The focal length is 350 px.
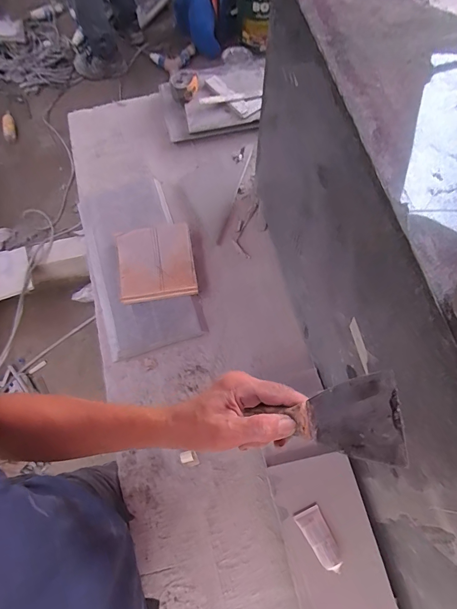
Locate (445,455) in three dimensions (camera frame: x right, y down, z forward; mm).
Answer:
(233, 166, 362)

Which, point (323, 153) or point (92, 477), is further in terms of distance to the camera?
point (92, 477)

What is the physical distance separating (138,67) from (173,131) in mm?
1792

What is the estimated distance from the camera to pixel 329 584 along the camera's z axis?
19.48 inches

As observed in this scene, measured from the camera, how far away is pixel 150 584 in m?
0.551

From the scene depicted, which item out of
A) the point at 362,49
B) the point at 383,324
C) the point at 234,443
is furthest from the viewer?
the point at 362,49

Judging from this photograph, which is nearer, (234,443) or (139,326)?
(234,443)

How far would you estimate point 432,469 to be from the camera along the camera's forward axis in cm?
39.0

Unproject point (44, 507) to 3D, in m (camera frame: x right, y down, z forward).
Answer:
(-0.170, 0.187, 0.283)

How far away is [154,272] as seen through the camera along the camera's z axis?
0.820 meters

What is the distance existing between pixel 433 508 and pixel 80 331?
162.1 cm

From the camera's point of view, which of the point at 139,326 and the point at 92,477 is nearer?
the point at 92,477

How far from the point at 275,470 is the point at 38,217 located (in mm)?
1844

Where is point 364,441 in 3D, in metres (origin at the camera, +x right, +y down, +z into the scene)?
(0.108, 0.112, 0.267)

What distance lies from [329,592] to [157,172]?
1.014m

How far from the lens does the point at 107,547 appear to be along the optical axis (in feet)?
1.146

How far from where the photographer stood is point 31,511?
0.846 feet

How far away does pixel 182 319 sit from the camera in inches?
30.68

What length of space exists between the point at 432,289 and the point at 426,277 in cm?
1.4

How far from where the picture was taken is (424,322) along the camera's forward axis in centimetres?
36.7

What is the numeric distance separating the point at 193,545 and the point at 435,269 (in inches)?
23.49

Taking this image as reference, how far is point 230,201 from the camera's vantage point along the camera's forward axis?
0.957 metres

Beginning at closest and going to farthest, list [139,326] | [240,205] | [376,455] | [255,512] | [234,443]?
[376,455] → [234,443] → [255,512] → [139,326] → [240,205]
